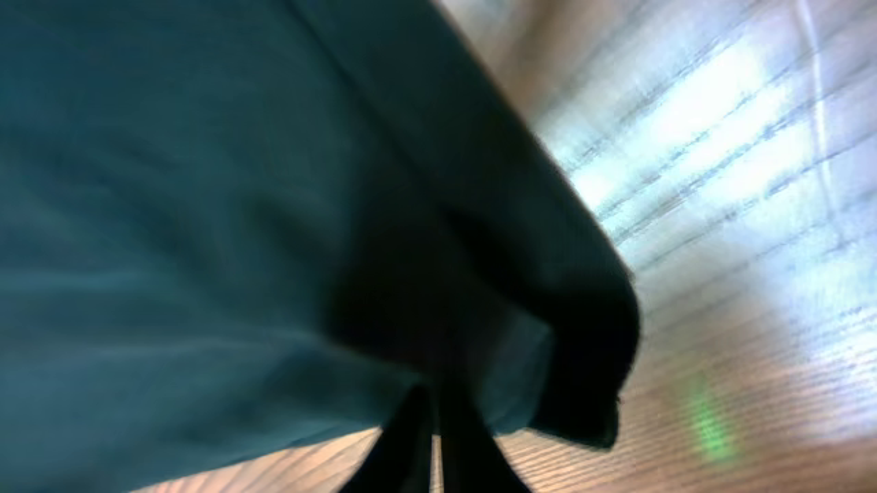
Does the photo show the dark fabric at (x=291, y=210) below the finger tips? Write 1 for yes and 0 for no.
0
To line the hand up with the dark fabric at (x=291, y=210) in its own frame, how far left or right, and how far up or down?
left 1.3 inches; up 1.4 inches
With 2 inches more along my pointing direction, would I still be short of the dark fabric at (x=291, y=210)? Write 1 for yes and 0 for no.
0
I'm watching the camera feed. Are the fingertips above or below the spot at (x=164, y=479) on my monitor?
above
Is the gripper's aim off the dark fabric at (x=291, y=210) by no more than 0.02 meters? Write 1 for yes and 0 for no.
0
